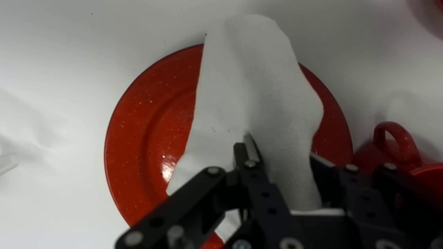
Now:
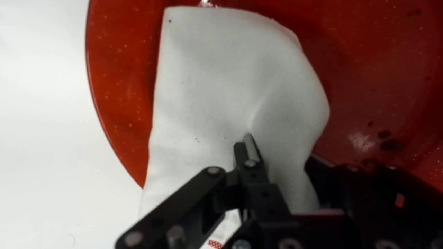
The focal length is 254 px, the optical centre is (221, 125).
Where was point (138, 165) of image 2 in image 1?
hidden
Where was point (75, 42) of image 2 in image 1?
[95, 160]
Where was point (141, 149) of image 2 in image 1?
hidden
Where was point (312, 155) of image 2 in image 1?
on the gripper
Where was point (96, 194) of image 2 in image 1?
out of view
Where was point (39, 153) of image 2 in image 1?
[77, 236]
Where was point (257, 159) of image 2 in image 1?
on the gripper
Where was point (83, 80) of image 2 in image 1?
[102, 181]
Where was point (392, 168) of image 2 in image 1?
on the gripper
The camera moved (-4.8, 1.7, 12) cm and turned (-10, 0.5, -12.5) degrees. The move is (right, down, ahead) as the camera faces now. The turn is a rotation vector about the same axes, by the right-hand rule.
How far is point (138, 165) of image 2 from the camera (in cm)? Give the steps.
In image 1: hidden, so can't triangulate
Depth by eye ≈ 19.4 cm
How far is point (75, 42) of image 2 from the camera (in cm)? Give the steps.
In image 1: (95, 160)
Lens distortion: small
Corrected for the turn = (95, 160) rotated by (10, -0.5, 12.5) degrees = (92, 87)
Shift in y = 87 - 42 = 45 px
Pixels from centre = 87 - 125 = -38 px
Depth = (focal length × move down - pixels from centre × move ahead) / shift = (254 × 1.7 - (-38) × 12) / 45 = (431.8 - (-456)) / 45 = 887.8 / 45 = 19.7 cm
